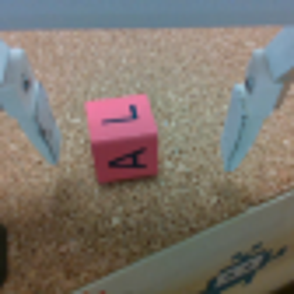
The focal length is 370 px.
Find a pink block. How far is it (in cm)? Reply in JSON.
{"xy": [124, 131], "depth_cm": 19.0}
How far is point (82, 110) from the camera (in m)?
0.252
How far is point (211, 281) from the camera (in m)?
0.265
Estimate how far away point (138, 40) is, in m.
0.308
